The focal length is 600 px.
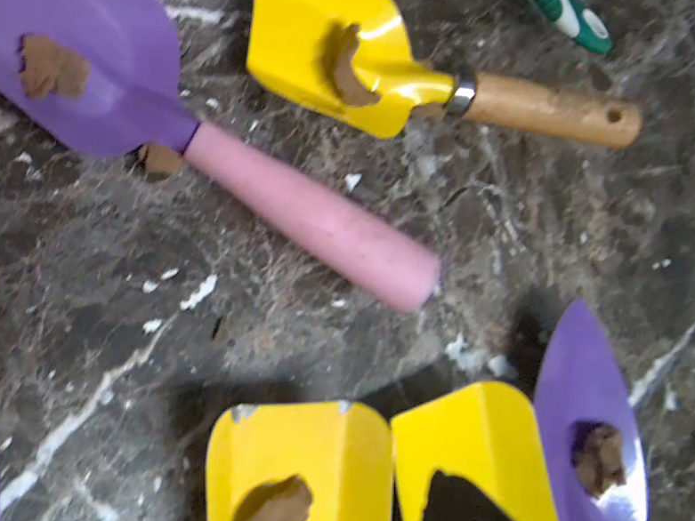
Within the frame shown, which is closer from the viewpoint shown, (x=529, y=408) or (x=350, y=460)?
(x=350, y=460)

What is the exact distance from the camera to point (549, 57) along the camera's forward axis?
356 mm

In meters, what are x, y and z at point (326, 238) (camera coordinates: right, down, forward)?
(-0.009, -0.008, 0.230)

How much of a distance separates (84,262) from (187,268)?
0.131ft

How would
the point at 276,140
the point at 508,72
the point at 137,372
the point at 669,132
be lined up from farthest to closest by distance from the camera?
the point at 669,132, the point at 508,72, the point at 276,140, the point at 137,372

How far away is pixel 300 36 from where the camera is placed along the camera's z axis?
254 millimetres

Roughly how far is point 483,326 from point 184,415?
14.3 cm

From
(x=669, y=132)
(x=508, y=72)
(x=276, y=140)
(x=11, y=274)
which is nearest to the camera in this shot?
(x=11, y=274)

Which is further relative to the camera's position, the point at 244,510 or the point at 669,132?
the point at 669,132

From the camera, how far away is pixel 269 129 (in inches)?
9.97

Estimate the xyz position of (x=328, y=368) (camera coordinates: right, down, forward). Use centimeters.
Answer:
(-1.0, 3.9, 25.4)

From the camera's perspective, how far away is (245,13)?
0.25 meters

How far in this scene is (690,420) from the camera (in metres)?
0.36

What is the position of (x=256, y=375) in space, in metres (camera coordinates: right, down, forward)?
(-0.036, 0.040, 0.236)

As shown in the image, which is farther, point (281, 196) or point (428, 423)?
point (428, 423)

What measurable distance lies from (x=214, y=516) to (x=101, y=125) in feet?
0.43

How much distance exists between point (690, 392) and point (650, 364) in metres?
0.03

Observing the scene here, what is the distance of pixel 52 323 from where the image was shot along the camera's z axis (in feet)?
0.64

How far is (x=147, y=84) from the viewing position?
0.711 feet

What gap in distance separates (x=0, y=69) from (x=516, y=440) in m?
0.24

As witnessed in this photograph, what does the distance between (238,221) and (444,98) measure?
11.5cm

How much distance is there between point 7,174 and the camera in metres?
0.19

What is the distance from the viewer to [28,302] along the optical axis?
19.0 cm
